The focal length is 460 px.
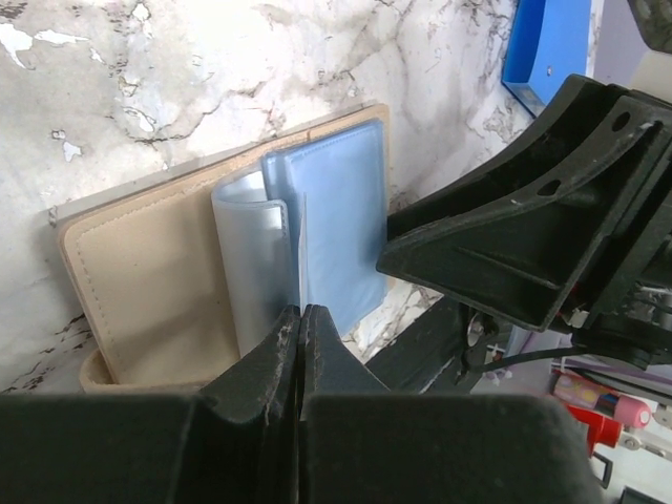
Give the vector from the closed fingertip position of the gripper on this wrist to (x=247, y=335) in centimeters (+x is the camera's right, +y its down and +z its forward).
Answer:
(-2.3, 1.0, 1.5)

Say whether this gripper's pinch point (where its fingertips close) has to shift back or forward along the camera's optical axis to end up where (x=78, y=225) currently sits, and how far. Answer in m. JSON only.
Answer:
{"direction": "back", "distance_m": 0.028}

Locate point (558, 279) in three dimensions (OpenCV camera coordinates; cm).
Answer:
(9.4, 1.2, 19.4)

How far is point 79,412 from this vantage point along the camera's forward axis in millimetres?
33

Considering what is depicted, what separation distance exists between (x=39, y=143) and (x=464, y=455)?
126 mm

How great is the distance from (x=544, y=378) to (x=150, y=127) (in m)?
0.701

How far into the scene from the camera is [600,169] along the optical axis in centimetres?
16.7

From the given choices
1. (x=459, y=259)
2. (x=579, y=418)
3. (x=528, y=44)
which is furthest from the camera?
(x=579, y=418)

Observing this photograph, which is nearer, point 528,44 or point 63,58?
point 63,58

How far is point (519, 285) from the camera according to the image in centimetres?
20.4

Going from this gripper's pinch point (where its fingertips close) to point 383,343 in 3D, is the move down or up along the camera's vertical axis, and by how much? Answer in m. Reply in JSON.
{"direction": "down", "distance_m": 0.036}

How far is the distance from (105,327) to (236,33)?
104 millimetres

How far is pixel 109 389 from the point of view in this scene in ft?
0.423

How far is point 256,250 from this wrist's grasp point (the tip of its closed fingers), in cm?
2.7

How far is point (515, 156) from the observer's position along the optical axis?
8.63 inches

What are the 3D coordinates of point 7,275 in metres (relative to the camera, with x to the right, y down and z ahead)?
(-0.084, 0.006, 0.114)

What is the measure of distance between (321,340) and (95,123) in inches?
3.39

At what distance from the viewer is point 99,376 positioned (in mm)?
136

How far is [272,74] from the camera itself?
0.554 ft

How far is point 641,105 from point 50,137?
0.189 m

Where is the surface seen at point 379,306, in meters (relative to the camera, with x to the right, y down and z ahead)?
(0.025, 0.032, 0.267)

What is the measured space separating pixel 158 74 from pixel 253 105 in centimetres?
3.8

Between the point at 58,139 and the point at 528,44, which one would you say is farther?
the point at 528,44

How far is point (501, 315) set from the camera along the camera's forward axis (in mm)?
206

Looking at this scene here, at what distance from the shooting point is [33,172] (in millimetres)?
114

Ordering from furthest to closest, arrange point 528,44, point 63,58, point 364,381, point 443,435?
1. point 528,44
2. point 63,58
3. point 364,381
4. point 443,435

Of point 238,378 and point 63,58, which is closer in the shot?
point 238,378
